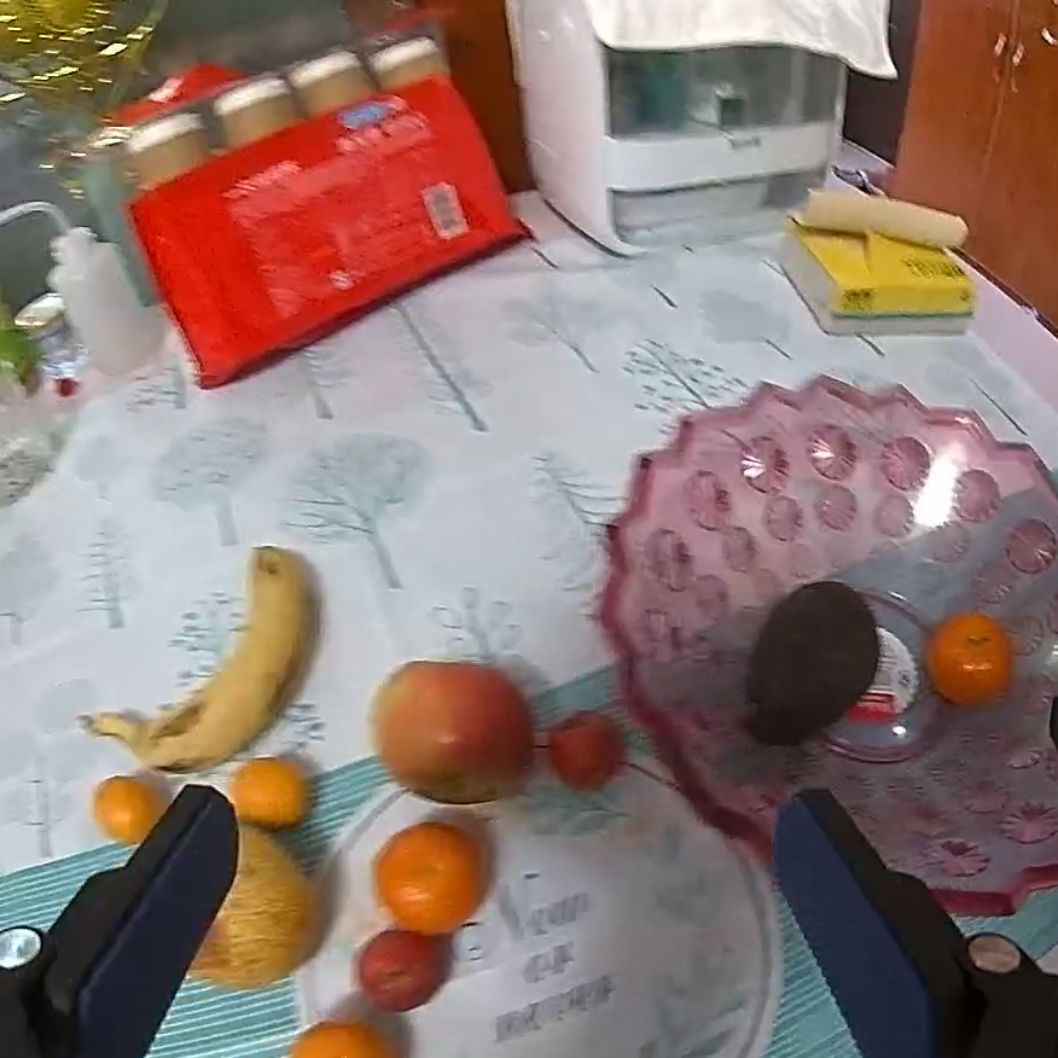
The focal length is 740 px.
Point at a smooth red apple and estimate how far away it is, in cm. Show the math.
Pixel: (451, 725)
Edge pixels: (373, 733), (533, 733)
Apparent span = 533 - 373 = 160 px
Actual span: about 6.4 cm
Distance = focal length * actual span / apparent span = 740 * 6.4 / 160 = 29.6 cm
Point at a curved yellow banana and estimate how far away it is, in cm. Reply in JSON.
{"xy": [249, 686], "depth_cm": 33.6}
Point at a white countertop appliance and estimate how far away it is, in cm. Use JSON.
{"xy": [685, 38], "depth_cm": 38.6}
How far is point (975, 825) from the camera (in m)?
0.256
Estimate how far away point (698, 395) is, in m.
0.463
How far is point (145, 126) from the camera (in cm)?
39.6
